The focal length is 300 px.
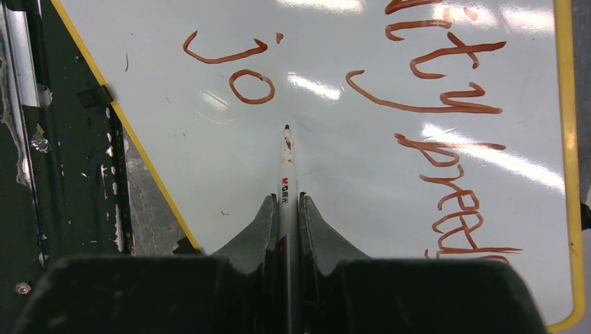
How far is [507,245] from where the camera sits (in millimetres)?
188

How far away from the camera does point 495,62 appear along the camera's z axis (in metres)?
0.148

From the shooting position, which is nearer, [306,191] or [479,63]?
[479,63]

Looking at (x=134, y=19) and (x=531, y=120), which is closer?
(x=531, y=120)

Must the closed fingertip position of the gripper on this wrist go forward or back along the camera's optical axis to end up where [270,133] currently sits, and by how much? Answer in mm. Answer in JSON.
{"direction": "forward", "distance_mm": 53}

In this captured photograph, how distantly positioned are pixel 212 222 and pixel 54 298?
0.230 meters

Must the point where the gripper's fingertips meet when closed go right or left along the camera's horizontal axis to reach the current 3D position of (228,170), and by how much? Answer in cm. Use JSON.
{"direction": "left", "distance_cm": 4.7}

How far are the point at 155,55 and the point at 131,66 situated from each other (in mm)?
24

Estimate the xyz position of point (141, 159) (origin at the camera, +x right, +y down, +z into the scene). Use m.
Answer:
(-0.138, -0.008, 0.271)

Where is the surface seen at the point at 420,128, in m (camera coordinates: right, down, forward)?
(0.073, -0.023, 0.173)

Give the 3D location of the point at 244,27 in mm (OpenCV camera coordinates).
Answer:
(-29, -83, 177)

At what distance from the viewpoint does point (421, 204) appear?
193 mm

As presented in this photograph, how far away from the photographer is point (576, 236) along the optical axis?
0.569ft

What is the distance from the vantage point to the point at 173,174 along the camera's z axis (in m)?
0.245

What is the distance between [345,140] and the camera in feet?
0.622

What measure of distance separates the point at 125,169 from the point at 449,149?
25.9 centimetres

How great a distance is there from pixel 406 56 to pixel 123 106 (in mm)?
203

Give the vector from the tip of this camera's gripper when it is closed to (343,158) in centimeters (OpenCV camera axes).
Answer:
(3.3, -2.3, 4.6)

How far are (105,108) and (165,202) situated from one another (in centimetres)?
9.7

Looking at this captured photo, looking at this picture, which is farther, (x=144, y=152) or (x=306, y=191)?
(x=144, y=152)

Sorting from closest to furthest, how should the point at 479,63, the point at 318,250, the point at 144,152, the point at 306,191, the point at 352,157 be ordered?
the point at 318,250 → the point at 479,63 → the point at 352,157 → the point at 306,191 → the point at 144,152

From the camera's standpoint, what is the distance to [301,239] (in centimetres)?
9.2

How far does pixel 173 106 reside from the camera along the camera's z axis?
0.711 ft

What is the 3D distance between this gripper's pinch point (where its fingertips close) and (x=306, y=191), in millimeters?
66

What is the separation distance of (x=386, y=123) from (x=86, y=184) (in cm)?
25.2

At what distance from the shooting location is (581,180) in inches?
6.31

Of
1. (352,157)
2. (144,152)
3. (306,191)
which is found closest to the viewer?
(352,157)
